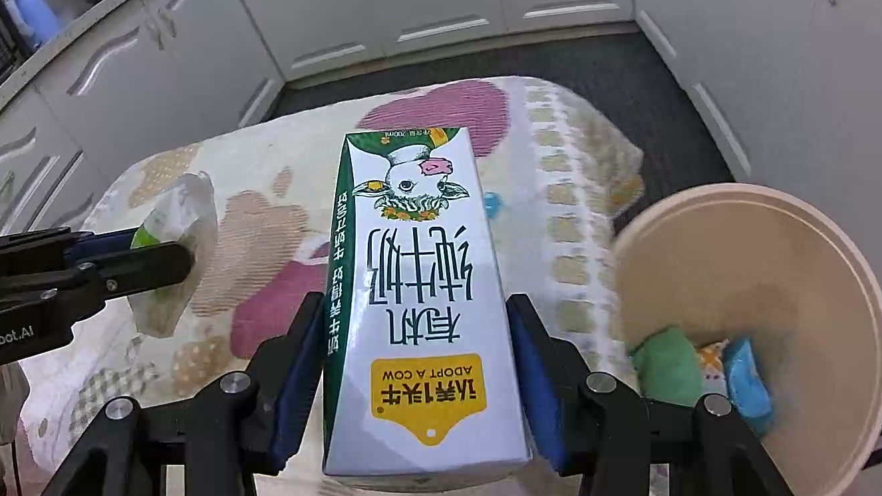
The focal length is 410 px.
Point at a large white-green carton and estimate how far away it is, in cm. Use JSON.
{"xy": [422, 398], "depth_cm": 8.7}
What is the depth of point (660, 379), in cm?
33.7
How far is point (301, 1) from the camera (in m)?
1.34
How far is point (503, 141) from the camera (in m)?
0.28
